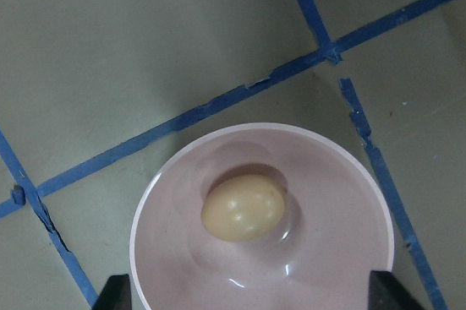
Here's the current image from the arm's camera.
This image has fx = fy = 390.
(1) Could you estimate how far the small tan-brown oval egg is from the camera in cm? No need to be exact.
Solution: 25
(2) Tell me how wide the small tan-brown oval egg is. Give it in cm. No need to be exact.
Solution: 5
